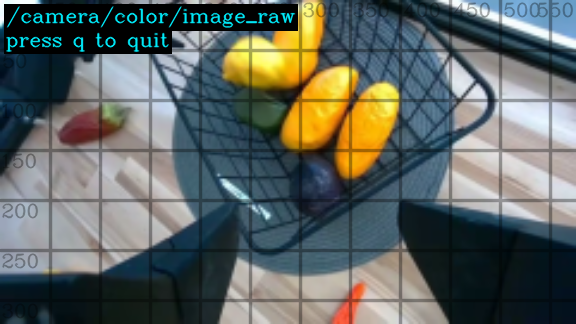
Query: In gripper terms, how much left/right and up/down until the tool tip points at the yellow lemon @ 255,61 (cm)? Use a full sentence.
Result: To line the gripper up with the yellow lemon @ 255,61, it should move 5.1 cm to the left and 4.7 cm up.
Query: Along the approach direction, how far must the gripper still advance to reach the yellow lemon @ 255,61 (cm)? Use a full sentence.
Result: The remaining forward travel before the fingers are even with the yellow lemon @ 255,61 is 23.4 cm.
